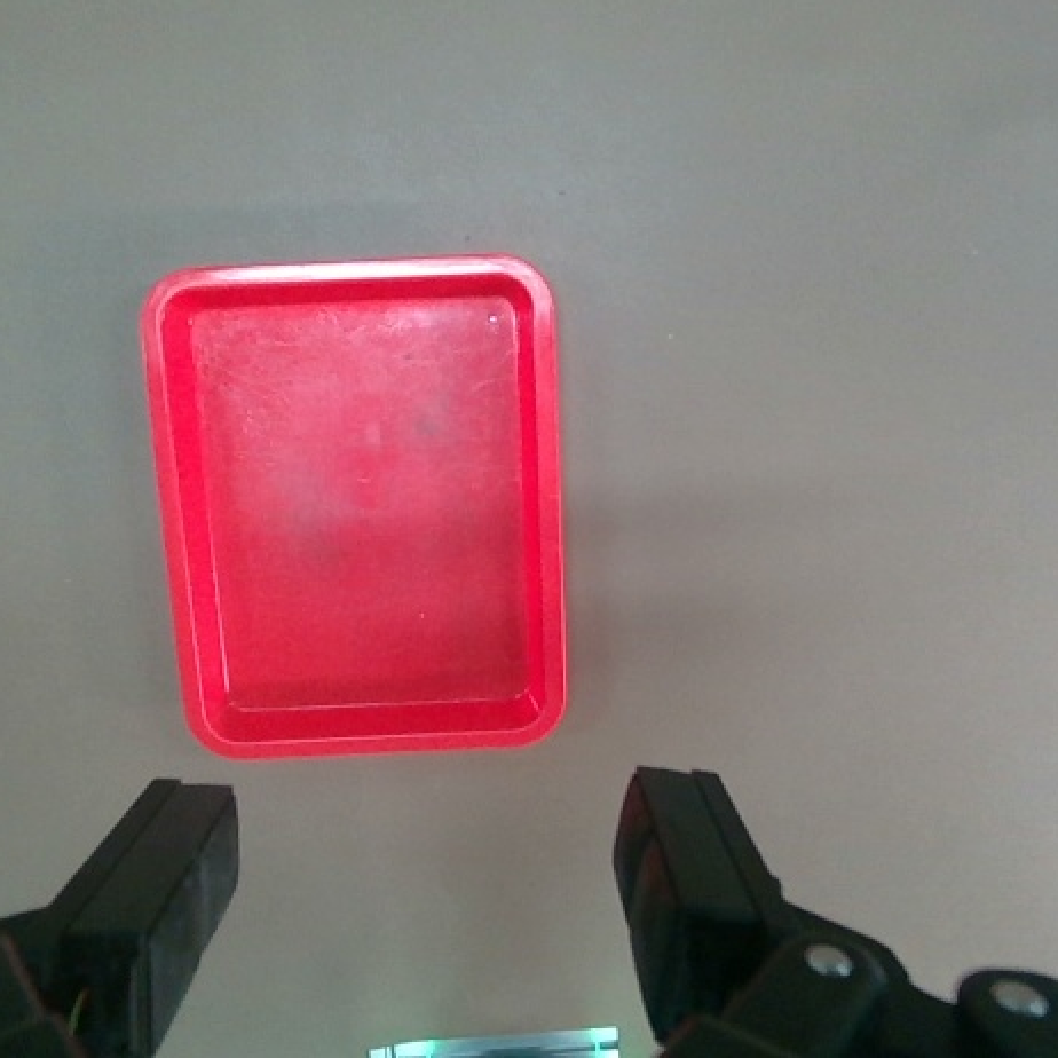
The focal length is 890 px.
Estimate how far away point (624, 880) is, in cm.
23.5
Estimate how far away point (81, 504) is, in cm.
61.4
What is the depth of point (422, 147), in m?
0.573
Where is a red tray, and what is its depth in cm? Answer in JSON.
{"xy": [356, 415], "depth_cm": 60.5}
